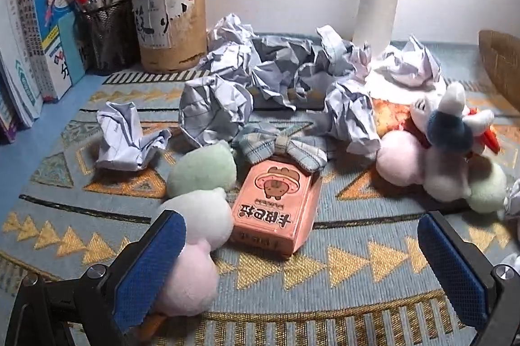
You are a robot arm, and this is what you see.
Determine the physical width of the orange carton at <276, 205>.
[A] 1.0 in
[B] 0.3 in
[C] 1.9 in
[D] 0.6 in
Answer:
C
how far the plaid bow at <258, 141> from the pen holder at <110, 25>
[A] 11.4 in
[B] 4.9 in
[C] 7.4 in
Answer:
A
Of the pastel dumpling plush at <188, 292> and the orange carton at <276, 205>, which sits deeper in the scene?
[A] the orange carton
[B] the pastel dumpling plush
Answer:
A
